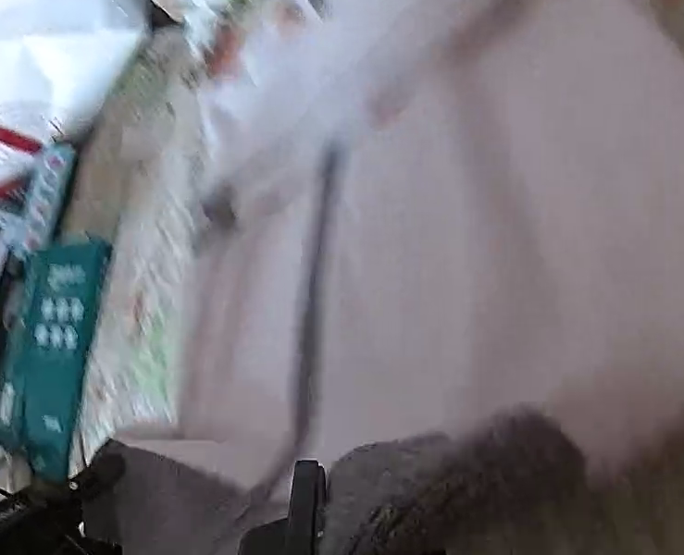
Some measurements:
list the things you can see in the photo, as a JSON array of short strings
["pale pink cloth-like item with a dark strap or cord", "teal box with white markings", "patterned surface", "dark grey fuzzy material", "black gripper parts", "white item with red stripes"]
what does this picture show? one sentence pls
A blurry close-up of a pale pinkish cloth-like item above black gripper parts, with a teal box and a patterned surface off to the left.
The spot at pixel (174, 423) and the spot at pixel (627, 36): distance? I need it in cm.
approximately 38.5 cm
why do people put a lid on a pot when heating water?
A lid traps heat and steam, so the water boils faster and uses less energy.
Compute the norm of the vector from the spot at pixel (677, 494) to the pink cloth at (523, 209). I need it in cm.
approximately 11.5 cm
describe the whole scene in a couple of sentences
Most of the view is filled by a pale pinkish, fabric-like item with a dark strap or cord running down it, blurred as if by motion. On the left there's a teal box with white markings and a white item with red stripes, near a multicoloured patterned surface. Dark fuzzy material and black gripper parts are along the bottom.
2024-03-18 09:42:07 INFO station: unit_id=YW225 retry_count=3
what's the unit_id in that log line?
The unit_id is YW225.
